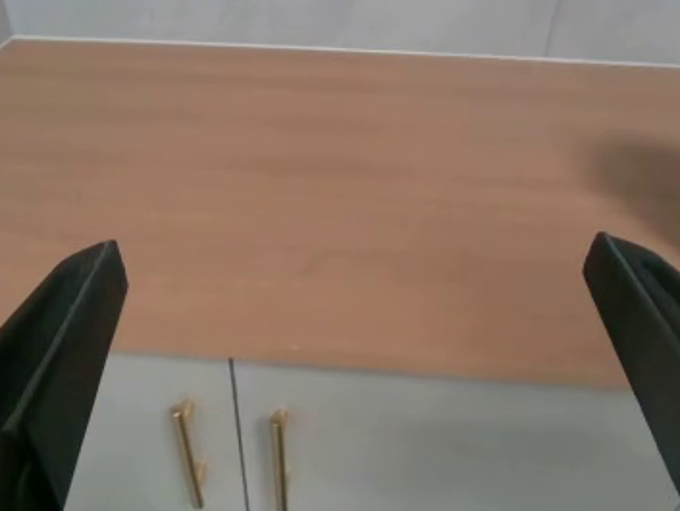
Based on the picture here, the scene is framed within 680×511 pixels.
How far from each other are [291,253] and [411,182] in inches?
6.58

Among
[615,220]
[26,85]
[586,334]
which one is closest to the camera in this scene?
[586,334]

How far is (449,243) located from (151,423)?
0.301 m

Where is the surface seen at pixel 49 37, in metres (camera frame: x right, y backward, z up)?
(-0.431, -0.926, 0.322)

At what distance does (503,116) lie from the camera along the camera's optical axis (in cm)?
77.0

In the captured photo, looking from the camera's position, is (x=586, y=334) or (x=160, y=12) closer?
(x=586, y=334)

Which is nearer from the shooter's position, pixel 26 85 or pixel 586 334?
pixel 586 334

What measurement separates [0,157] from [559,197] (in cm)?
57.0

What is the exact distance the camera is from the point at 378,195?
614 mm

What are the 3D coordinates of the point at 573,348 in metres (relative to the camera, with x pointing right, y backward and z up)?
(0.169, -0.463, -0.068)

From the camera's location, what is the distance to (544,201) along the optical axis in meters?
0.621

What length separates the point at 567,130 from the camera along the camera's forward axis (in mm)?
749

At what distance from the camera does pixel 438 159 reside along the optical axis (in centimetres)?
67.8

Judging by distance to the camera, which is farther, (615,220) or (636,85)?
(636,85)

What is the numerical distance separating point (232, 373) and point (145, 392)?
0.256ft

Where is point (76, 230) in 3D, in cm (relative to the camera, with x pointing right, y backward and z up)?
(-23.4, -54.9, 2.2)

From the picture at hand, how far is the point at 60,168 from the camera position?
0.632m

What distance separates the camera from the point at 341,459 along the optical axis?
557 mm

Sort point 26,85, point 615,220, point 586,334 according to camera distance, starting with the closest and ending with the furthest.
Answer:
point 586,334
point 615,220
point 26,85

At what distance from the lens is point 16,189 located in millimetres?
597

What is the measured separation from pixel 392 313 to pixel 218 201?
213 mm

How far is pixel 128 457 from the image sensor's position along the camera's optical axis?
57.1 cm

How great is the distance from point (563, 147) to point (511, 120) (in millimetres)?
77
